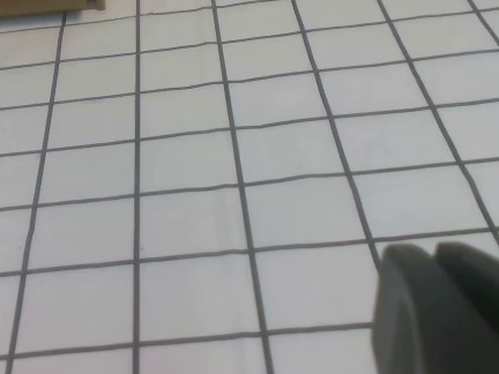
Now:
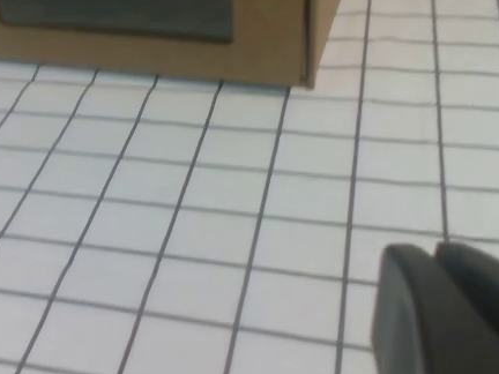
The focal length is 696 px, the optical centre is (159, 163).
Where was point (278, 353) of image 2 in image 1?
[73, 286]
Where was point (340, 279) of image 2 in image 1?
[132, 195]
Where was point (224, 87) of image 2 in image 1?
out of view
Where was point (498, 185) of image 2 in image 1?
[278, 70]
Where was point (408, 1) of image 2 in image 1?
out of view
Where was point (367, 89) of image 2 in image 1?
[144, 4]
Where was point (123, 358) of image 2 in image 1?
out of view
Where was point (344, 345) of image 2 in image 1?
[141, 260]
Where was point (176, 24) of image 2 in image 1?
out of view
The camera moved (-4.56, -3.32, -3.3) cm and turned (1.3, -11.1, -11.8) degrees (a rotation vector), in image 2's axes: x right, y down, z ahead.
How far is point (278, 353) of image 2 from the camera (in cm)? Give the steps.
Same point in image 1: (73, 286)
Lens distortion: small
Corrected for the turn = (73, 286) rotated by (-1.3, 11.1, 11.8) degrees = (182, 295)
Shift in x = 182 - 278 = -96 px
Pixels from centre = 182 - 159 = 23 px
Depth = (focal length * move right - pixels from centre * move ahead) / shift = (696 * (-4.56) - 23 * (-3.3)) / (-96) = (-3173.76 - (-75.9)) / (-96) = -3097.86 / (-96) = 32.3 cm
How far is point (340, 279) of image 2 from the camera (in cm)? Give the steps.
Same point in image 1: (132, 195)
Lens distortion: small
Corrected for the turn = (132, 195) rotated by (-1.3, 11.1, 11.8) degrees = (259, 219)
Shift in x = 259 - 340 = -81 px
Pixels from centre = 259 - 159 = 100 px
Depth = (focal length * move right - pixels from centre * move ahead) / shift = (696 * (-4.56) - 100 * (-3.3)) / (-81) = (-3173.76 - (-330)) / (-81) = -2843.76 / (-81) = 35.1 cm
